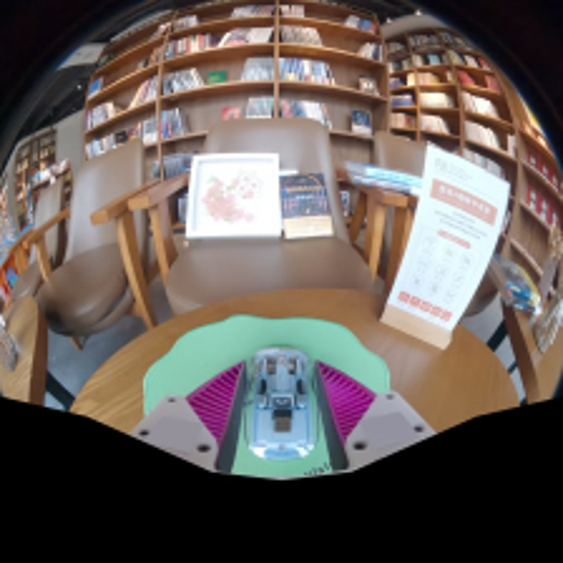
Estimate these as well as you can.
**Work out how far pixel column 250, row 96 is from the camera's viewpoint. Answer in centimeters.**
It's roughly 128.1 centimeters from the lens.

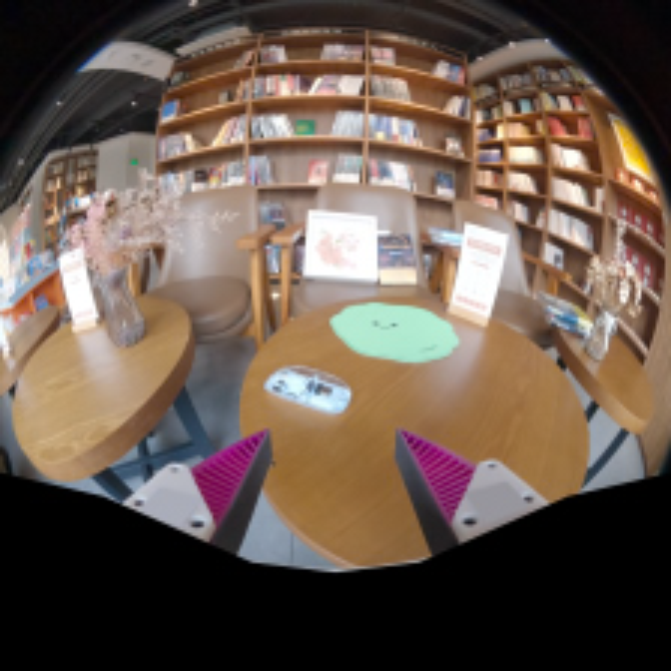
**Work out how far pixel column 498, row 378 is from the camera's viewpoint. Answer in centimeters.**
It's roughly 38.0 centimeters from the lens.

